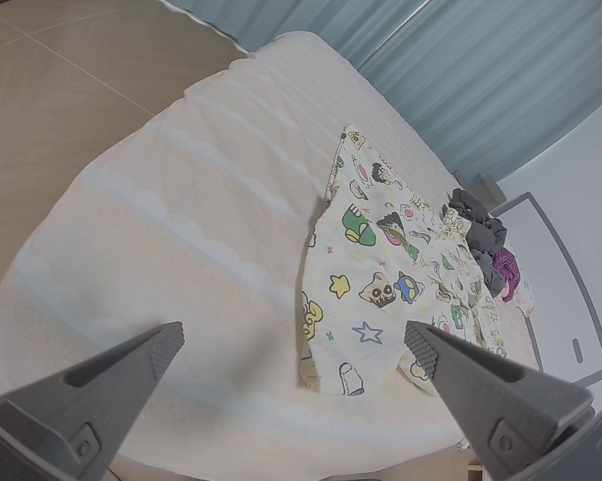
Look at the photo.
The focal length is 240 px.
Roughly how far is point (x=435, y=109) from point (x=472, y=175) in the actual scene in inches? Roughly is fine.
approximately 32 in

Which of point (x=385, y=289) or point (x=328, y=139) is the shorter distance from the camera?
point (x=385, y=289)

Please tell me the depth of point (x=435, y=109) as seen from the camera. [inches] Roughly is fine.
approximately 56 in

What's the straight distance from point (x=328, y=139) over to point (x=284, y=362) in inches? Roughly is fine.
approximately 13 in

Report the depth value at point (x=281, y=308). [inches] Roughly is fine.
approximately 7 in

